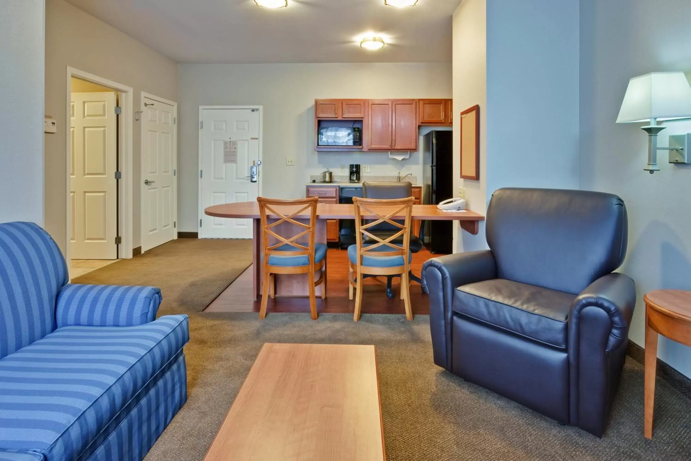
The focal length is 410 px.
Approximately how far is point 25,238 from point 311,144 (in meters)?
4.94

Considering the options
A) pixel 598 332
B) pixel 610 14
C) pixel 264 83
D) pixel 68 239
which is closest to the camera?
pixel 598 332

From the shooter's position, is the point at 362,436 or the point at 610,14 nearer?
the point at 362,436

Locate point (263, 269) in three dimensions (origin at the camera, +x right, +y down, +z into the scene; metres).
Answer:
(-0.59, 0.28, 3.00)

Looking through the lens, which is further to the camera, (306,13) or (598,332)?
(306,13)

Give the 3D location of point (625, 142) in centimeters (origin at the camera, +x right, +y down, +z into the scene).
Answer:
(163, -51, 241)

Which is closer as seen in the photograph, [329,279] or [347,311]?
[347,311]

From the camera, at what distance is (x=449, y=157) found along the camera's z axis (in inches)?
216

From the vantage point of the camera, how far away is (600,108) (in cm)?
271

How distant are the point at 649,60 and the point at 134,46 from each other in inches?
210

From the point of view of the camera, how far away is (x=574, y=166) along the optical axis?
303cm

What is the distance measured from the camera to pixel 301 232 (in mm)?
3084

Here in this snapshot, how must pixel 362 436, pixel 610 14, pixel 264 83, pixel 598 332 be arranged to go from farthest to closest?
pixel 264 83 → pixel 610 14 → pixel 598 332 → pixel 362 436

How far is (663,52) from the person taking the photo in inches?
82.8

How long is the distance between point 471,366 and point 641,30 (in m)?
2.04

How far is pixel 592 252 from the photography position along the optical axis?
6.70 ft

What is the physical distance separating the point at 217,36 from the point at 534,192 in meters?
4.35

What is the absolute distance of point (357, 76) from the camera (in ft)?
20.5

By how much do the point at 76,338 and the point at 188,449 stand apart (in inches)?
23.6

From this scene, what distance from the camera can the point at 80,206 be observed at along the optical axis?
4992 mm

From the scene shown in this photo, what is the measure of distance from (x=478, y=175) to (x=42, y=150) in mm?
2877

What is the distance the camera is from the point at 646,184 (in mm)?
2248

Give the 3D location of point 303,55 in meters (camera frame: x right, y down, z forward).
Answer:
(-0.60, -2.47, 5.86)
